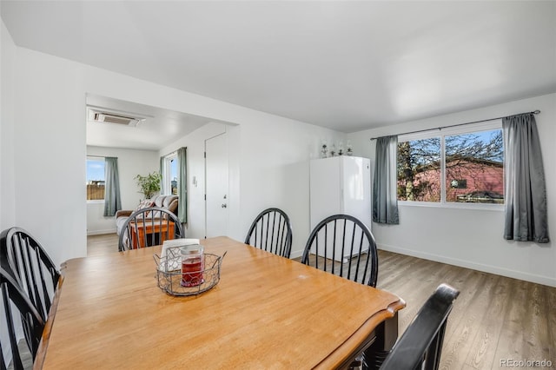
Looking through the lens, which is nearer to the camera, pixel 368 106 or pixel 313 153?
pixel 368 106

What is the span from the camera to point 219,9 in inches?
59.5

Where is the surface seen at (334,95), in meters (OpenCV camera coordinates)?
(0.69, -1.08, 2.92)

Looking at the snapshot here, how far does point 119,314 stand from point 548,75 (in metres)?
3.88

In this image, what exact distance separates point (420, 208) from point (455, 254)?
2.63 feet

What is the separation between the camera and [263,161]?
11.7 feet

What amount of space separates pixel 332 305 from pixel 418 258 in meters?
3.64

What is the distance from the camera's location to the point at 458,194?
3568 millimetres

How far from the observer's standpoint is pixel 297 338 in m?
0.70

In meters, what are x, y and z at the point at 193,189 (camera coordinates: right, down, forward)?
(-1.69, 0.10, 4.82)

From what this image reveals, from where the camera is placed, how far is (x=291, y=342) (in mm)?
687

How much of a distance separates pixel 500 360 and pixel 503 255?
209 centimetres

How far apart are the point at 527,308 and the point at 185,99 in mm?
4034

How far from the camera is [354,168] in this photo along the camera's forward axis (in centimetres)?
385

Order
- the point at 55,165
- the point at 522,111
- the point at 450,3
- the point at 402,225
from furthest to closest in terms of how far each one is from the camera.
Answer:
the point at 402,225, the point at 522,111, the point at 55,165, the point at 450,3

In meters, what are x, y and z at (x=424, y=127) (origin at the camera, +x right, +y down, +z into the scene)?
(2.34, -0.92, 3.87)

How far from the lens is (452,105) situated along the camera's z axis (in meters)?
3.21

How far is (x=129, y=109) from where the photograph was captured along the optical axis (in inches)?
127

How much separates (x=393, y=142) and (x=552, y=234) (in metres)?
2.22

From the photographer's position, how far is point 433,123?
12.3ft

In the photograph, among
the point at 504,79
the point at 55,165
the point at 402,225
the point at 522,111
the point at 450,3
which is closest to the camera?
the point at 450,3

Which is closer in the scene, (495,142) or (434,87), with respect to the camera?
(434,87)

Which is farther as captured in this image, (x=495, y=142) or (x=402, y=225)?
(x=402, y=225)
